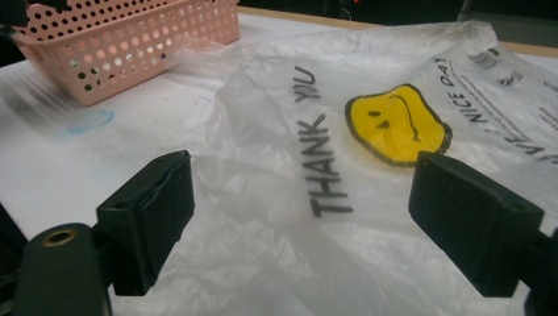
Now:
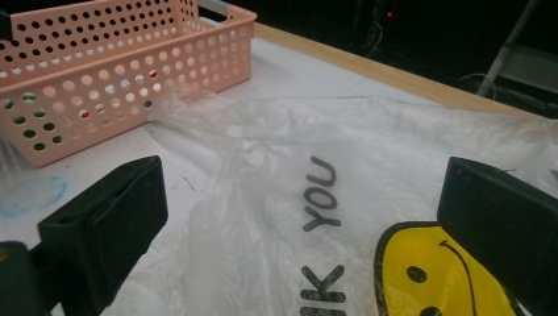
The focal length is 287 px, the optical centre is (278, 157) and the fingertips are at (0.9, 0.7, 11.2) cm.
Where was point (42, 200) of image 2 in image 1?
[99, 122]
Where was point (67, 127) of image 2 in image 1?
[108, 71]
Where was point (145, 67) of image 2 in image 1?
[159, 24]
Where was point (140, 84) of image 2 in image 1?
[156, 39]
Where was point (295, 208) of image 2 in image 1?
[287, 92]
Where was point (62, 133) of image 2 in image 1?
[104, 77]
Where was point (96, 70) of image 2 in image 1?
[125, 24]
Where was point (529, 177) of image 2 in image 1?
[452, 60]
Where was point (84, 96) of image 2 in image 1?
[118, 47]
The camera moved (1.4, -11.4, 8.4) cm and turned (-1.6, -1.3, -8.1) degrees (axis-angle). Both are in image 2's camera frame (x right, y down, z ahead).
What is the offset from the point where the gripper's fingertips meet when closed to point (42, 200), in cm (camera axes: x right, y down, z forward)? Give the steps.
Match in image 1: (99, 122)
Lens distortion: small
With the camera's turn undone = (99, 122) rotated by (1.6, 1.3, 8.1) degrees = (114, 90)
Disparity in y = 90 - 200 = -110 px
Pixels from centre = 90 - 157 = -67 px
Depth = (focal length × move down - pixels from centre × move ahead) / disparity = (287 × (-11.4) - (-67) × 8.4) / (-110) = (-3271.8 - (-562.8)) / (-110) = -2709 / (-110) = 24.6 cm
Right of the camera ≈ -20.4 cm
Down from the camera ≈ 3.7 cm
Offset = (right, down, depth) - fingertips = (-20.4, 3.7, 24.6) - (0.9, 0.7, 11.2) = (-21.3, 3.0, 13.4) cm
Between the fingers? no
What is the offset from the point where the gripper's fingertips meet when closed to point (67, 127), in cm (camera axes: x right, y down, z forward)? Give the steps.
Match in image 1: (108, 71)
Lens distortion: small
With the camera's turn undone = (108, 71) rotated by (1.6, 1.3, 8.1) degrees = (129, 41)
Disparity in y = 41 - 127 = -86 px
Pixels from centre = 41 - 157 = -116 px
Depth = (focal length × move down - pixels from centre × move ahead) / disparity = (287 × (-11.4) - (-116) × 8.4) / (-86) = (-3271.8 - (-974.4)) / (-86) = -2297.4 / (-86) = 26.7 cm
Right of the camera ≈ -19.8 cm
Down from the camera ≈ -2.9 cm
Offset = (right, down, depth) - fingertips = (-19.8, -2.9, 26.7) - (0.9, 0.7, 11.2) = (-20.7, -3.6, 15.5) cm
Between the fingers? no
